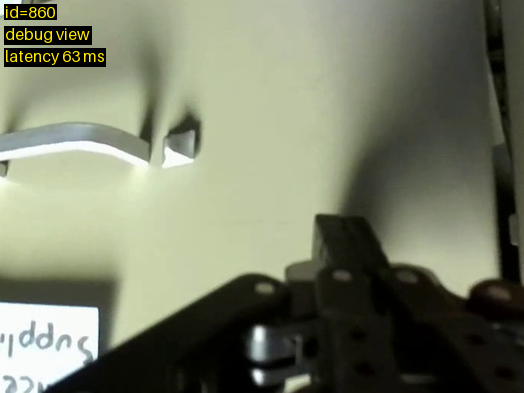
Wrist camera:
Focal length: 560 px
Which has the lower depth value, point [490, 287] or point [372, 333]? Point [372, 333].
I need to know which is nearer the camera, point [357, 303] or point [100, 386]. Point [100, 386].
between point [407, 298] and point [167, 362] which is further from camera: Point [407, 298].
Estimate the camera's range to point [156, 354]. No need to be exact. 97 millimeters.
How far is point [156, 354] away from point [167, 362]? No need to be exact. 3 millimeters.
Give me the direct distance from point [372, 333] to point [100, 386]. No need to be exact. 47 millimeters.
